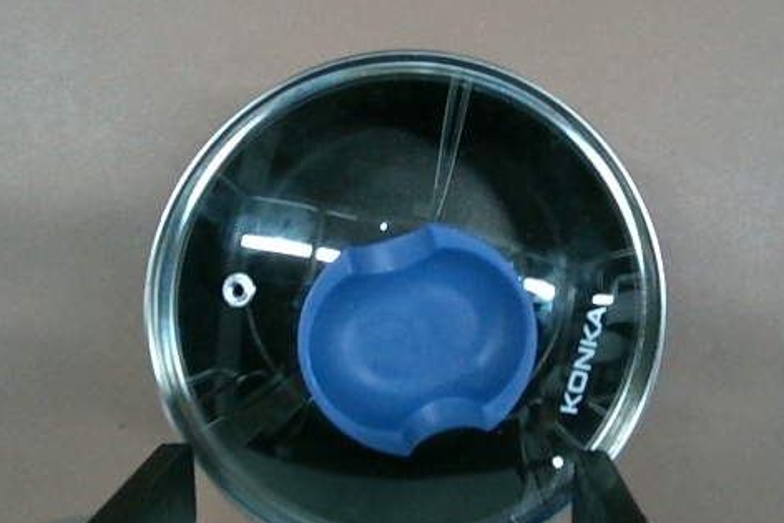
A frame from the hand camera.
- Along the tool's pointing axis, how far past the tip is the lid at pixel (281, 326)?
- Around 72 mm.
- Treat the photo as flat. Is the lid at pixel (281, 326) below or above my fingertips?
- Above.
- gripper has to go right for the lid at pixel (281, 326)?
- No.
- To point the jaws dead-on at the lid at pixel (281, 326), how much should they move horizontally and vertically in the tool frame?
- Left 42 mm, then up 26 mm.
